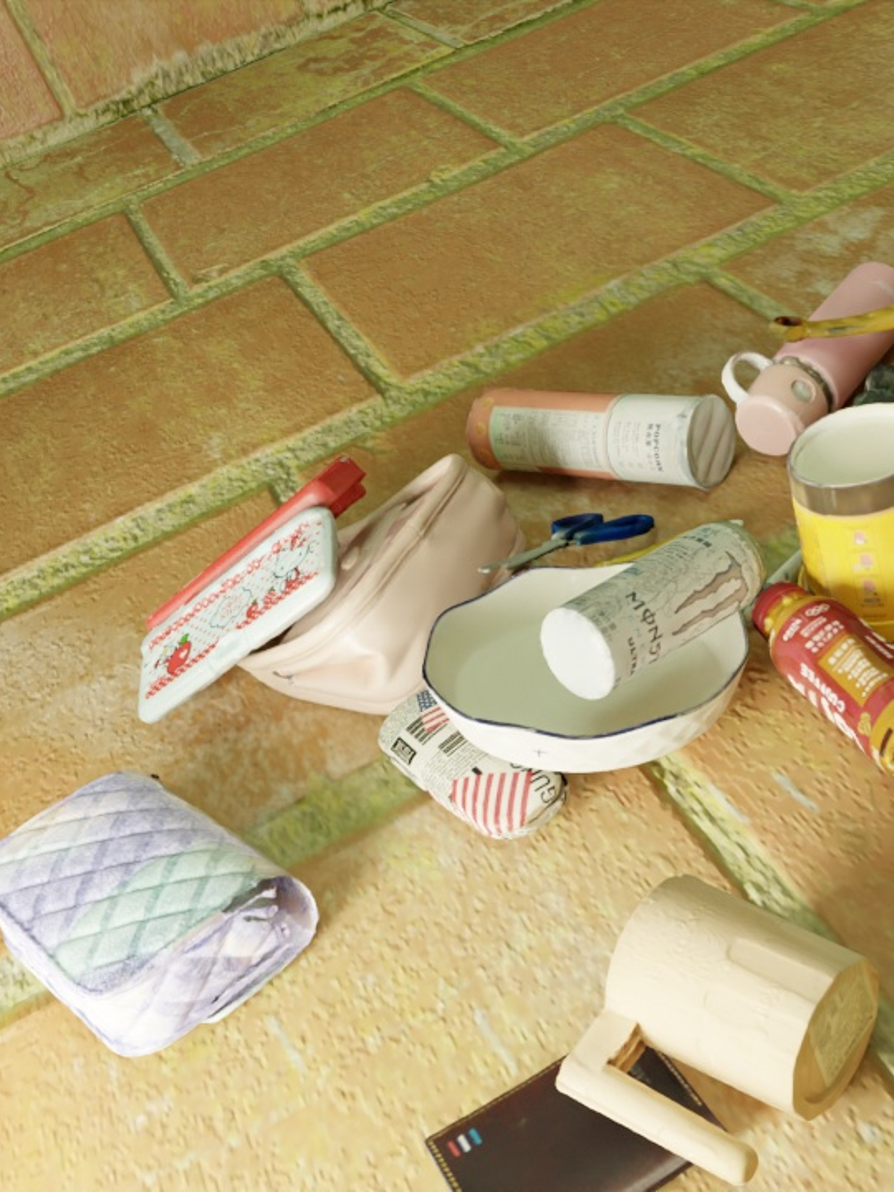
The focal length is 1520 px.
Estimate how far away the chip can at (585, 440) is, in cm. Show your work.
Edges: (466, 433), (736, 440)
True size across the line of sight ≈ 21.2 cm
Apparent size = √((736 − 466)² + (440 − 433)²) = 270 px
Depth = focal length × true size ÷ apparent size = 1520 × 21.2 ÷ 270 = 119.3 cm
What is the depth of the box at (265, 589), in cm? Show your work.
Edges: (138, 684), (363, 495)
True size across the line of sight ≈ 21.0 cm
Apparent size = √((363 − 138)² + (684 − 495)²) = 294 px
Depth = focal length × true size ÷ apparent size = 1520 × 21.0 ÷ 294 = 108.6 cm
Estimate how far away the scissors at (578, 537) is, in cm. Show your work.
Edges: (481, 570), (654, 522)
True size across the line of sight ≈ 12.7 cm
Apparent size = √((654 − 481)² + (570 − 522)²) = 180 px
Depth = focal length × true size ÷ apparent size = 1520 × 12.7 ÷ 180 = 107.2 cm
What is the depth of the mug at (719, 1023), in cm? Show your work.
Edges: (608, 967), (852, 1080)
True size across the line of sight ≈ 12.6 cm
Apparent size = √((852 − 608)² + (1080 − 967)²) = 269 px
Depth = focal length × true size ÷ apparent size = 1520 × 12.6 ÷ 269 = 71.2 cm
